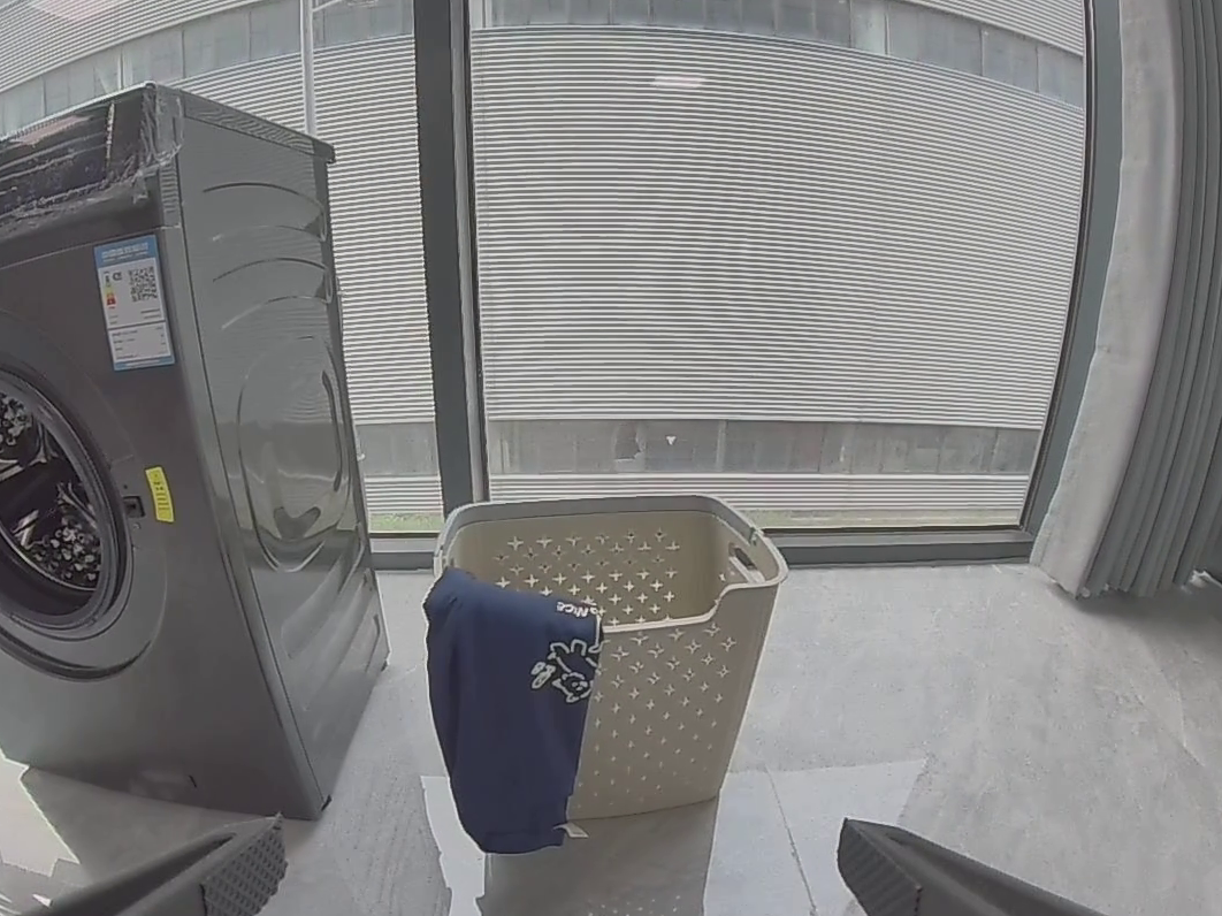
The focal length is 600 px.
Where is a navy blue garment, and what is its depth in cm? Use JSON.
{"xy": [504, 703], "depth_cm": 54.9}
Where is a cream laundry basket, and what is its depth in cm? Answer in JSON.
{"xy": [699, 632], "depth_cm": 59.7}
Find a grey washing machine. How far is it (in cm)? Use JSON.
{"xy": [131, 452], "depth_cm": 48.4}
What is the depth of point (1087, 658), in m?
0.929
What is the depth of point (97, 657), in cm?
60.1
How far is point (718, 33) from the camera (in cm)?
92.8
